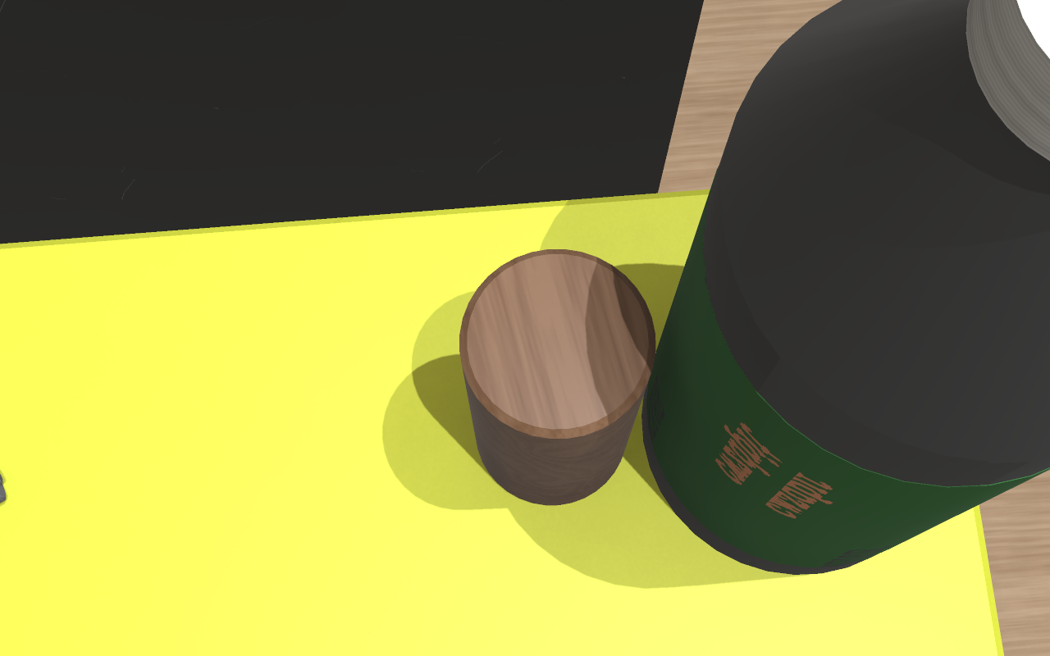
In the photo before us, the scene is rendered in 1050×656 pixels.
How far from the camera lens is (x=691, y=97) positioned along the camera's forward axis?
1274mm

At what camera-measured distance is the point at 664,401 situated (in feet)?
0.87

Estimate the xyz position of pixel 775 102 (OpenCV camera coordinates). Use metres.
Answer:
(0.031, -0.028, 0.177)

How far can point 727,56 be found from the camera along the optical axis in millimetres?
1284

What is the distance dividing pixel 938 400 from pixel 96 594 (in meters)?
0.20

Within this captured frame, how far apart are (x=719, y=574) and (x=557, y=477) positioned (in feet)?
0.17

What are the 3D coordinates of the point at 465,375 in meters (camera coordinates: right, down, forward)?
(-0.010, 0.008, 0.237)

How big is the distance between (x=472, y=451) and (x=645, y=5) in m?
0.42

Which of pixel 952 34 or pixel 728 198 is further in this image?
pixel 728 198

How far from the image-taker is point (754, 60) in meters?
1.28

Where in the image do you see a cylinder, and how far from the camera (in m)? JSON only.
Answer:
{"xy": [555, 372], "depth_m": 0.236}

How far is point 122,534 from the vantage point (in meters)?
0.30

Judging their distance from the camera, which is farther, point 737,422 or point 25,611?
point 25,611

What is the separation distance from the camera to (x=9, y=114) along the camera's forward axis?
0.74 m

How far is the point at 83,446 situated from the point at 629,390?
0.14 meters

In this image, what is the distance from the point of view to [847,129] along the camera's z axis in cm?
16.1

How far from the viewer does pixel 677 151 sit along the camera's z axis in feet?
4.13

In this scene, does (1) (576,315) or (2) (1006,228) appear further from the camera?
(1) (576,315)
